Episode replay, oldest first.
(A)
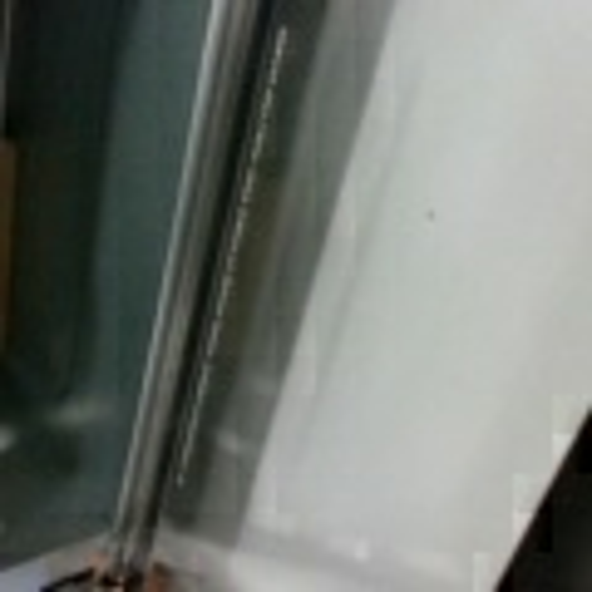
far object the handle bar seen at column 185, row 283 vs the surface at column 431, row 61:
the handle bar seen at column 185, row 283
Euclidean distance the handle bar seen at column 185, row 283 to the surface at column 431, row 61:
10 cm
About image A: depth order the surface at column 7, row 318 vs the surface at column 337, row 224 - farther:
the surface at column 7, row 318
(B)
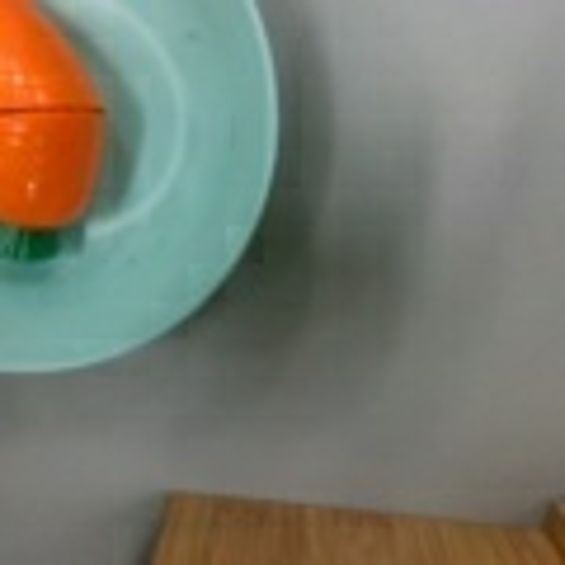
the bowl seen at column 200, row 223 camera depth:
21 cm
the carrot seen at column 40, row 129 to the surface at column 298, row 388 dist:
11 cm
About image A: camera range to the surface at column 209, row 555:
29 cm
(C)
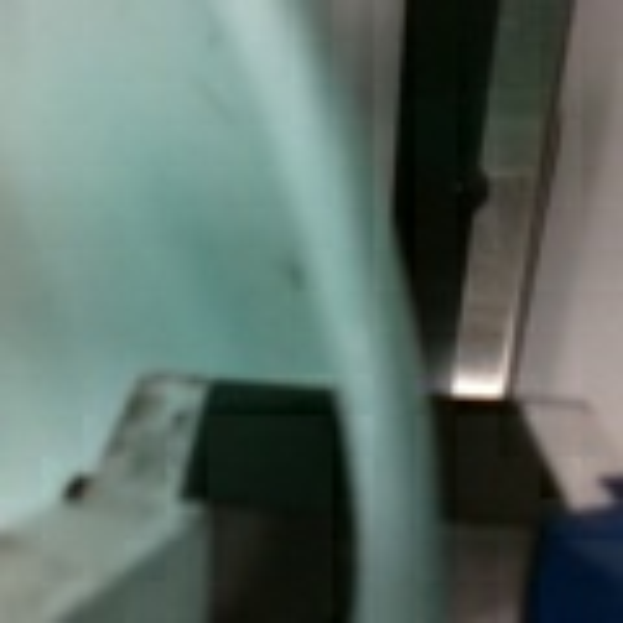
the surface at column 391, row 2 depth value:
16 cm
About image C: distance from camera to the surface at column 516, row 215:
15 cm
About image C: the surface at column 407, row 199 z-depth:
16 cm
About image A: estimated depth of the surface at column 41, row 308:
29 cm
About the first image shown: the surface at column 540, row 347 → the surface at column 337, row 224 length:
7 cm
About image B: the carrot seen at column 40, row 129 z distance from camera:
19 cm
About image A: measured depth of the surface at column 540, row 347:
18 cm
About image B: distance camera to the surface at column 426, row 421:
25 cm
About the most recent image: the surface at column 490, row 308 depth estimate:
17 cm
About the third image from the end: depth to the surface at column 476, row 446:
20 cm
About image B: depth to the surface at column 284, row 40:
22 cm
